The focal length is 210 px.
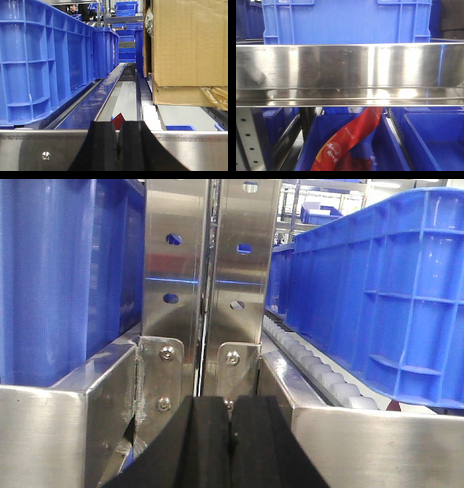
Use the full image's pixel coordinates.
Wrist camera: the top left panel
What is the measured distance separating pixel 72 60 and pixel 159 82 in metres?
0.192

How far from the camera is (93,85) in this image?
620 millimetres

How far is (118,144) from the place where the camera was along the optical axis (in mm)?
96

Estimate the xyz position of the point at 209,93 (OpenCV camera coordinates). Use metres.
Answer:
(0.158, 0.014, 0.345)

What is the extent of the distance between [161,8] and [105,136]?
0.954 ft

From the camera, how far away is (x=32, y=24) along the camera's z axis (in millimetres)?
266

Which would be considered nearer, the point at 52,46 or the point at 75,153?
the point at 75,153

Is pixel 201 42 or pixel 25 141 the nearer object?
pixel 25 141

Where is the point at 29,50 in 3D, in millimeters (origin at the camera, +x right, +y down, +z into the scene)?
(-109, -45, 272)

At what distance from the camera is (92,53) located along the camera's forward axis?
624mm

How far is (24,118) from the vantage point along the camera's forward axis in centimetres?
28.1

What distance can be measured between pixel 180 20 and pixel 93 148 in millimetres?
299

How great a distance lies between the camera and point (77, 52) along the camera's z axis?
47.2cm

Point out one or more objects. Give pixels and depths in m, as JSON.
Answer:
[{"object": "steel crossbar", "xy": [34, 158], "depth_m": 0.180}, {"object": "cardboard box", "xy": [197, 36], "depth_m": 0.331}, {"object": "long blue bin", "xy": [29, 57], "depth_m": 0.274}]

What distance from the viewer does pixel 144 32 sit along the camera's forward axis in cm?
36.6

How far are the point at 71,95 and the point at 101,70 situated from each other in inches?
12.33

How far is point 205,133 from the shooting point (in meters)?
0.188

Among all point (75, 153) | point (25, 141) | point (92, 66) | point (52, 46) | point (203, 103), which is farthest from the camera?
point (92, 66)
